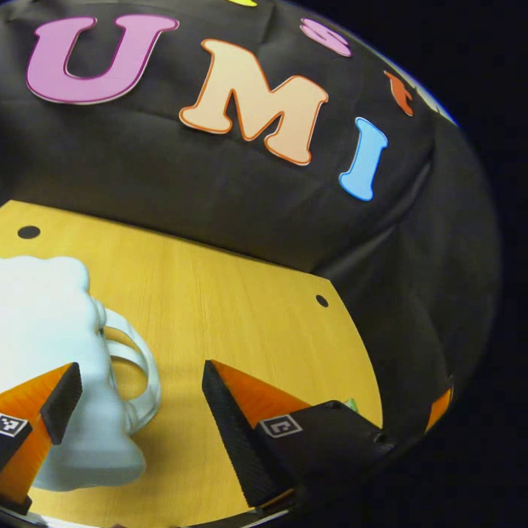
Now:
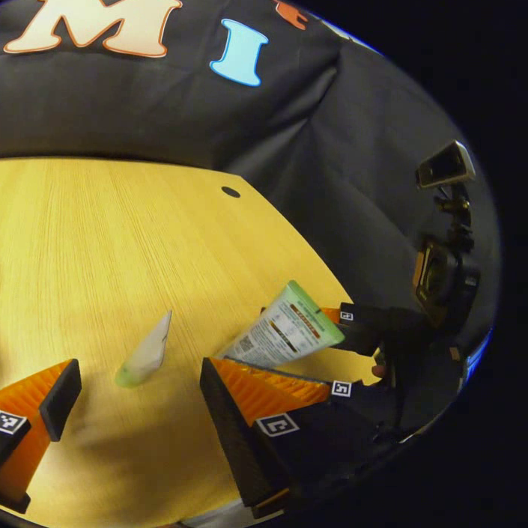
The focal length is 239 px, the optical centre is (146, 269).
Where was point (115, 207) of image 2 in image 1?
[247, 310]
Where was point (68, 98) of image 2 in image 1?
[224, 194]
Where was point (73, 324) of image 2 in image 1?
hidden
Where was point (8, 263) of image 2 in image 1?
[176, 349]
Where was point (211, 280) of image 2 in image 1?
[299, 380]
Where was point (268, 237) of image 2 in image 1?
[340, 344]
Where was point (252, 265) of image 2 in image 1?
[325, 369]
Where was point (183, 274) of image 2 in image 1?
[284, 374]
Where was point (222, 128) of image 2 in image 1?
[329, 239]
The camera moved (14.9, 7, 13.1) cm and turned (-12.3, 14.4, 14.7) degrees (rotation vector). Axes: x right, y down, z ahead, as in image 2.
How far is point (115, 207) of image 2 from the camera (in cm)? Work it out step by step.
Same point in image 1: (247, 310)
Lens distortion: too large to triangulate
Depth ≈ 39.1 cm
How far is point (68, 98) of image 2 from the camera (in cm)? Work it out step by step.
Same point in image 1: (224, 194)
Lens distortion: too large to triangulate
Depth ≈ 35.9 cm
